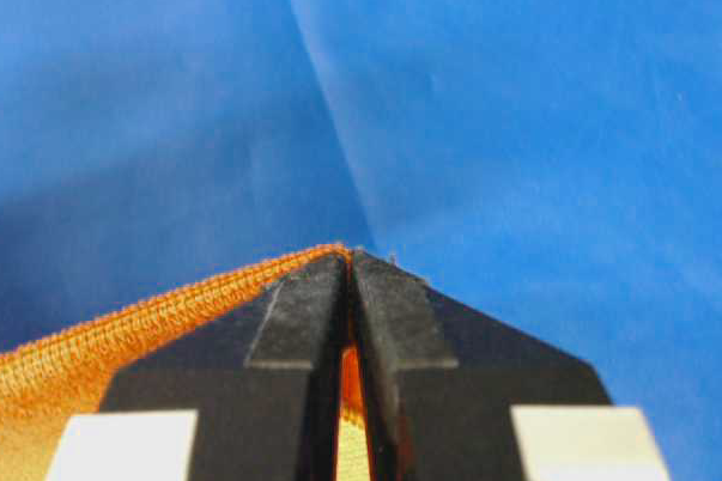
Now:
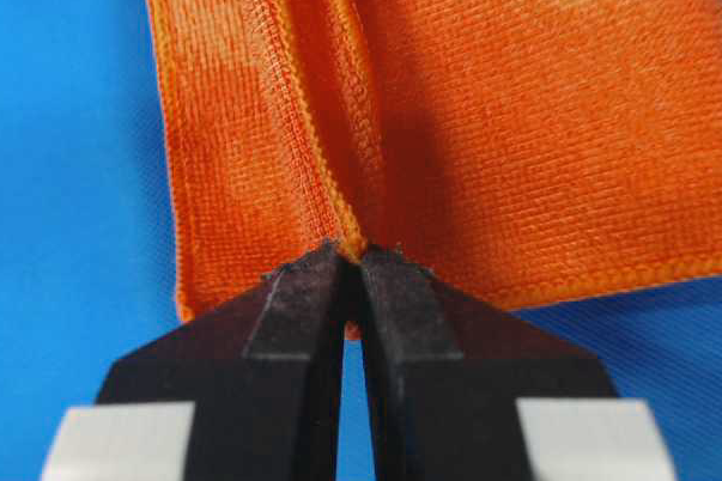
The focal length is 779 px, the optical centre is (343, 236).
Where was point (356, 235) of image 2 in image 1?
moved
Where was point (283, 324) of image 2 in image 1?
on the gripper
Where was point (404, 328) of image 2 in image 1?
on the gripper
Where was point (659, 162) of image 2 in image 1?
out of view
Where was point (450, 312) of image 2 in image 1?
on the gripper
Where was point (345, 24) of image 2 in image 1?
out of view
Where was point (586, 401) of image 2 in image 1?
on the gripper
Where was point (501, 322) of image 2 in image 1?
on the gripper
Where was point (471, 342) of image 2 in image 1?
on the gripper
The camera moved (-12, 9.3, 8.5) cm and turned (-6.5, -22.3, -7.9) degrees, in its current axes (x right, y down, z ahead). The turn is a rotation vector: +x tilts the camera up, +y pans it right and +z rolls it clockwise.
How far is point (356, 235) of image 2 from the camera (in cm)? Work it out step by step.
Match in image 1: it moved, so can't triangulate
Estimated depth ≈ 14.4 cm
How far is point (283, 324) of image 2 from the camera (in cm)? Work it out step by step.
Match in image 1: it moves with the camera, so can't triangulate
Estimated depth ≈ 10.6 cm
